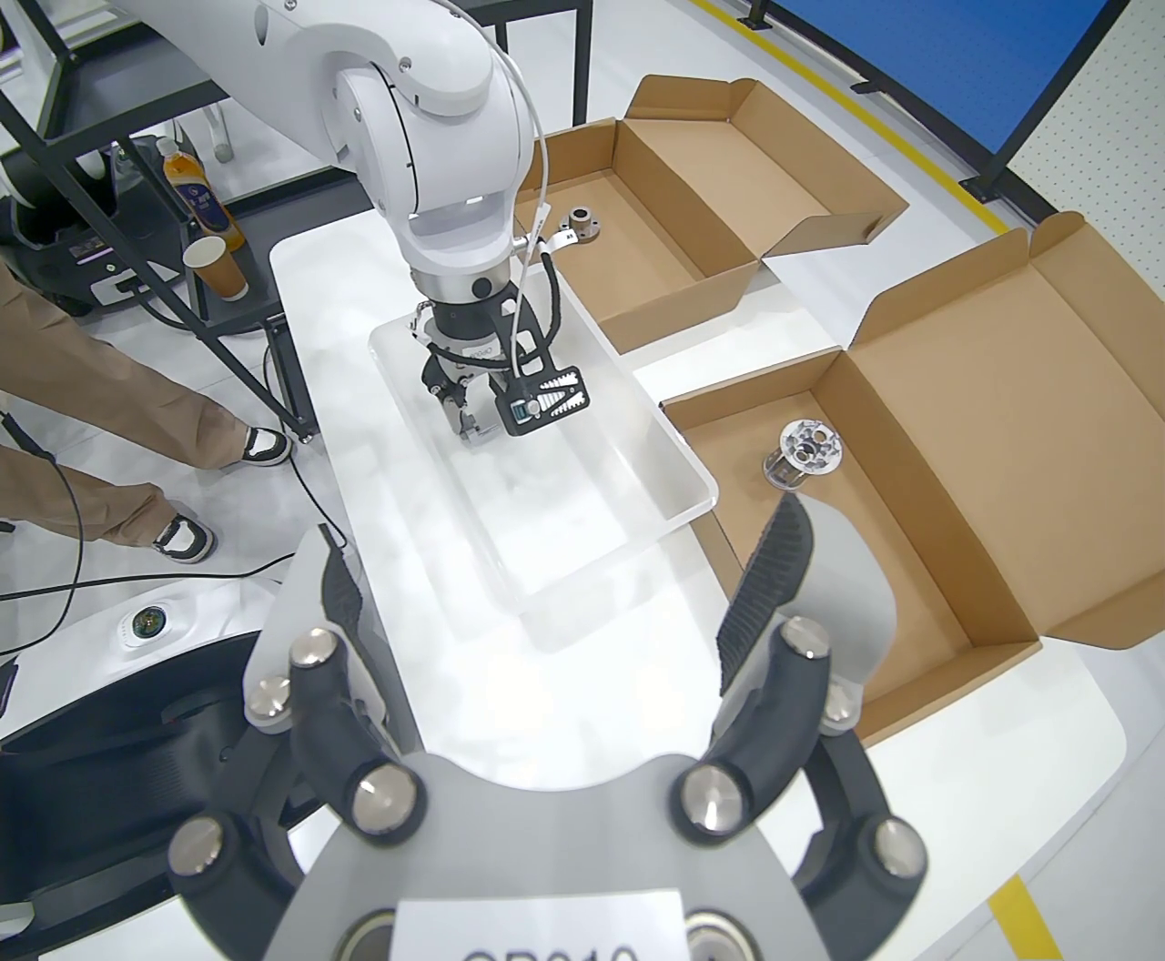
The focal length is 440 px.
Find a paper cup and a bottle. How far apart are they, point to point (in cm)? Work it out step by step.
Paper cup: pixel (207, 255), depth ≈ 73.9 cm
Bottle: pixel (184, 171), depth ≈ 72.0 cm
Offset in the image plane ≈ 16.2 cm
Depth offset = 73.9 - 72.0 = 1.9 cm
Total distance = sqrt(offset in the image plane^2 + depth offset^2) = sqrt(16.2^2 + 1.9^2) = 16.3 cm
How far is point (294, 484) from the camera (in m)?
1.093
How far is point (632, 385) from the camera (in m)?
0.400
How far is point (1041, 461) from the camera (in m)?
0.356
